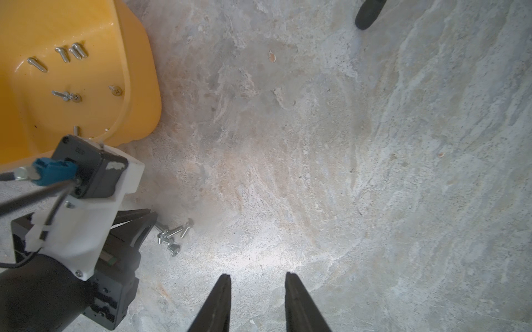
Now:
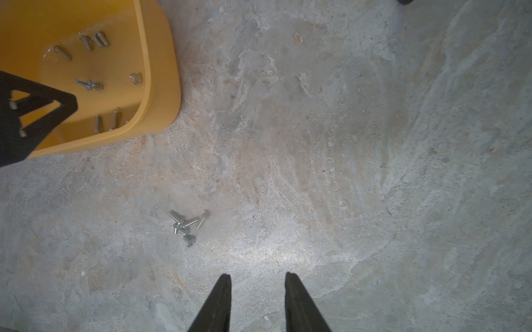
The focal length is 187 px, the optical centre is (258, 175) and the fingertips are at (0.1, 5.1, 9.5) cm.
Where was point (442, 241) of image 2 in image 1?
[406, 237]
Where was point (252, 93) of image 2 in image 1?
[232, 106]
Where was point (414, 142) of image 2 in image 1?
[377, 148]
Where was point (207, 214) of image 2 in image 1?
[191, 223]
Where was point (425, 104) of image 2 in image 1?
[384, 116]
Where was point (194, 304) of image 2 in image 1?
[180, 314]
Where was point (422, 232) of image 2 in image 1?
[388, 229]
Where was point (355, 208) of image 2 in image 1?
[329, 210]
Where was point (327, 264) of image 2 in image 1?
[307, 264]
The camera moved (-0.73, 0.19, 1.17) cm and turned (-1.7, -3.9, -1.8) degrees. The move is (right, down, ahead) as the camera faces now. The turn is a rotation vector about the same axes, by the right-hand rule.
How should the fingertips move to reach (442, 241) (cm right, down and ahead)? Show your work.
Match in image 1: (406, 237)
Lens distortion: small
Without the rotation = (406, 237) rotated by (1.7, 3.9, 1.8) degrees = (424, 239)
Shift in x = 424 - 442 = -18 px
Pixels from centre = 424 - 258 = 166 px
Depth = (focal length * move right - pixels from centre * move ahead) / shift = (187 * (-0.73) - 166 * 1.17) / (-18) = (-136.51 - 194.22) / (-18) = -330.73 / (-18) = 18.4 cm
Right of the camera: about 18.3 cm
Down from the camera: about 6.1 cm
Offset = (right, down, depth) - fingertips = (18.3, 6.1, 18.4) - (0.1, 5.1, 9.5) = (18.2, 1.0, 8.9) cm
Between the fingers? no
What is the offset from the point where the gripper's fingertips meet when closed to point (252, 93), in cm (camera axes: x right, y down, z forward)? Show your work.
Match in image 1: (232, 106)
Lens distortion: small
Without the rotation = (232, 106) rotated by (1.7, 3.9, 1.8) degrees = (247, 100)
Shift in y = 100 - 93 = 7 px, too small to triangulate
Depth by eye: about 21.3 cm
Right of the camera: about -0.7 cm
Down from the camera: about -8.7 cm
Offset = (right, down, depth) - fingertips = (-0.7, -8.7, 21.3) - (0.1, 5.1, 9.5) = (-0.8, -13.8, 11.8) cm
Between the fingers? no
